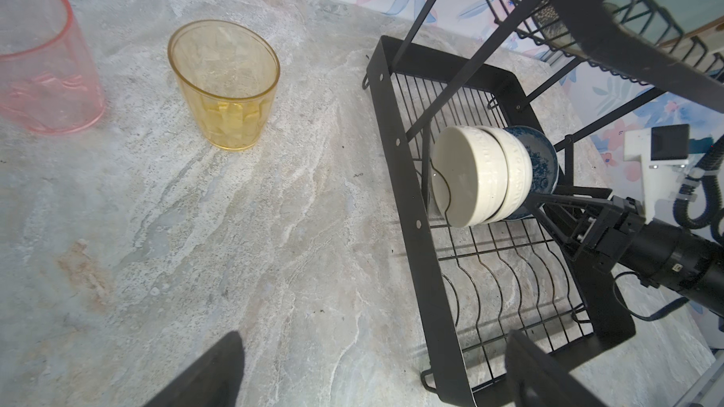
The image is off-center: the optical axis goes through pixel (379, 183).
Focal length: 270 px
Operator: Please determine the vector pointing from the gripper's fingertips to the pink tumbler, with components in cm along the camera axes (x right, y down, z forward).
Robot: (-23.6, -12.3, 10.8)
